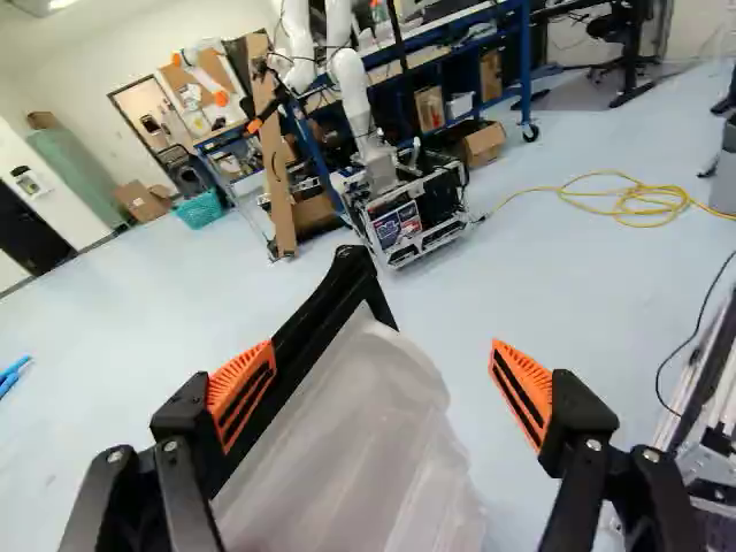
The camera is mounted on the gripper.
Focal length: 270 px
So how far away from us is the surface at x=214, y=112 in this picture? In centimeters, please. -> Somewhere near 393.9 cm.
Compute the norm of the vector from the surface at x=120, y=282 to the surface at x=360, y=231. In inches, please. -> About 120.3 in, straight-line.
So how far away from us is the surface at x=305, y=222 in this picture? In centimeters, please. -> Its depth is about 213.6 cm.
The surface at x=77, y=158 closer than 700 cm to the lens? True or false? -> True.
